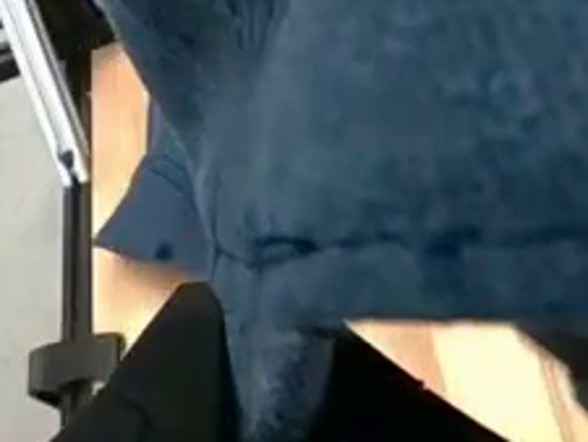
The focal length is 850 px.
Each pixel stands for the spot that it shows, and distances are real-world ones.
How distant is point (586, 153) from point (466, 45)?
0.035 ft

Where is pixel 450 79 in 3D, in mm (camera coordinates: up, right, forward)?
(10, 10, 61)

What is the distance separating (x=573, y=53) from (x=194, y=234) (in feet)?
1.305

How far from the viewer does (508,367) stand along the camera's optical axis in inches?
16.06

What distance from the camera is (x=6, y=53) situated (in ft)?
1.934

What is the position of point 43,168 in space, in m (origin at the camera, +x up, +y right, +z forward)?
(0.105, -0.507, 1.643)

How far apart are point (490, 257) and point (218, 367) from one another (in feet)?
0.099

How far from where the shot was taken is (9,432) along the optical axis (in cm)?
140.7

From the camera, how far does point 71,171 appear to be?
20.83 inches

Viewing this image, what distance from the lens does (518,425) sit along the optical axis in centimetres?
39.6

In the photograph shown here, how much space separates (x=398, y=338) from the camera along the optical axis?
429 mm

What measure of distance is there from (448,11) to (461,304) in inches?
0.80

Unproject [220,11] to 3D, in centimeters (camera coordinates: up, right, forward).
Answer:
(2.1, -0.8, 8.5)

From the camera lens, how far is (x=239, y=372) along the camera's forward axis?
0.077m

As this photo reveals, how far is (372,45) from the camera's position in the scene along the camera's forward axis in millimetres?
63

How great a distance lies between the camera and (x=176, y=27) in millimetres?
88

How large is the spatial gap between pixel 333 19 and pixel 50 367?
44.0 centimetres
